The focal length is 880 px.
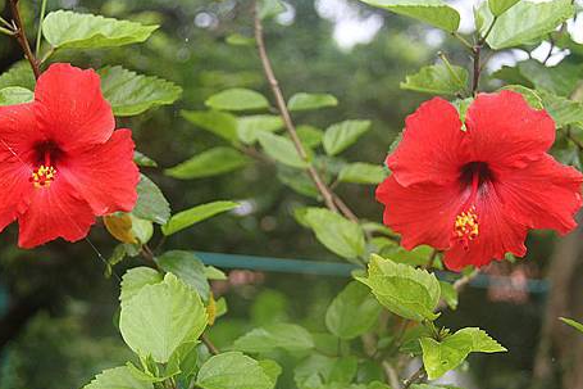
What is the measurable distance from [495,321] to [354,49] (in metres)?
2.18

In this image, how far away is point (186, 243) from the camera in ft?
10.9

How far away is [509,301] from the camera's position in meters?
4.61

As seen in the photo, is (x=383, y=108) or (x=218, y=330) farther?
(x=383, y=108)

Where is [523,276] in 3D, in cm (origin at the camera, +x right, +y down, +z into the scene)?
(127, 45, 482)

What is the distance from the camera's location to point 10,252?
308 cm

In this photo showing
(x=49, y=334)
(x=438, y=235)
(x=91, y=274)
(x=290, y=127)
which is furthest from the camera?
(x=49, y=334)

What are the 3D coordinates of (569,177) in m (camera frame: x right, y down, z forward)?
(0.20, -0.01, 0.62)

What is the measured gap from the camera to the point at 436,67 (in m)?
0.70

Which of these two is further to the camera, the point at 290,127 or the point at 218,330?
the point at 218,330

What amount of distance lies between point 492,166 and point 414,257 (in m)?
0.22

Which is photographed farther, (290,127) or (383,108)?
(383,108)

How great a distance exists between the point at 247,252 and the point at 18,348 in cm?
110

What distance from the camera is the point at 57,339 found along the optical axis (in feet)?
13.2

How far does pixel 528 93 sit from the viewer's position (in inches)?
25.3

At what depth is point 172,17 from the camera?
400 centimetres

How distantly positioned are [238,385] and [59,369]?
144 inches

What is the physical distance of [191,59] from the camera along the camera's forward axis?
10.8 feet

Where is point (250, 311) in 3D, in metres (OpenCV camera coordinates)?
(-0.21, 0.61, 4.62)

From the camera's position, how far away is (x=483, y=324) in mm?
4506

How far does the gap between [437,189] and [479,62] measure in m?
0.12

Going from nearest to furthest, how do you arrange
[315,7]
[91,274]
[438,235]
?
[438,235] < [91,274] < [315,7]

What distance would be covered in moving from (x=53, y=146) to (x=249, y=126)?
527 millimetres
